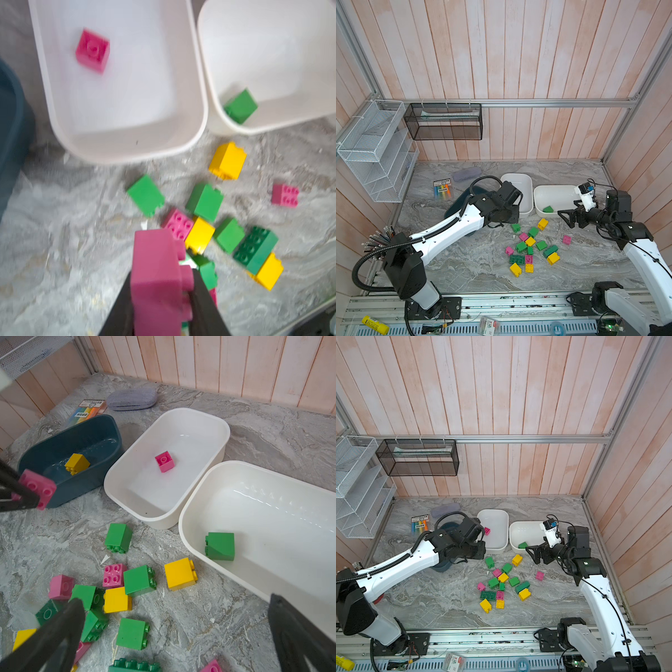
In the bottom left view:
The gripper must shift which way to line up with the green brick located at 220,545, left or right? Right!
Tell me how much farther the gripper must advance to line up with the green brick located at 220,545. That'd be 6.2 inches.
